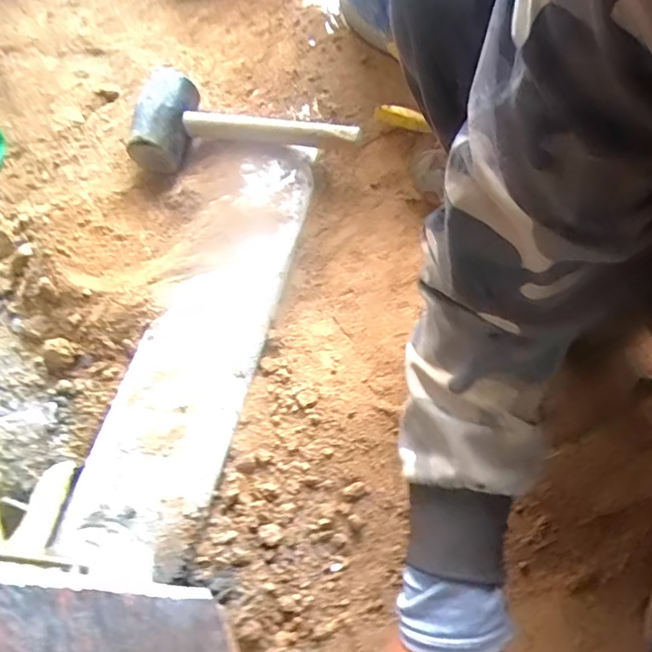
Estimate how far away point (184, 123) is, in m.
0.653
